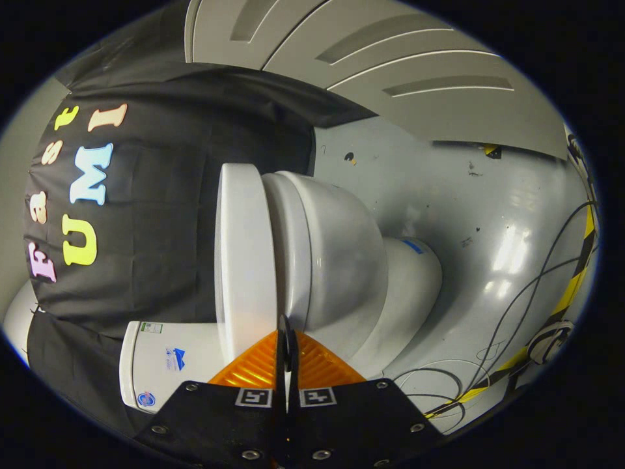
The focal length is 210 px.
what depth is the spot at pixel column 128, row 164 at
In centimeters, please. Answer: about 59.7 centimeters
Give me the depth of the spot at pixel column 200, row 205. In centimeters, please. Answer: about 83.9 centimeters
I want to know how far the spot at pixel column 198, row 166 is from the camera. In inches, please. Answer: about 30.3 inches
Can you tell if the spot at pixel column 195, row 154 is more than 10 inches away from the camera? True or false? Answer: true
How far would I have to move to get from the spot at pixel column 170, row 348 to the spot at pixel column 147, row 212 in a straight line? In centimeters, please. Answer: about 69.3 centimeters
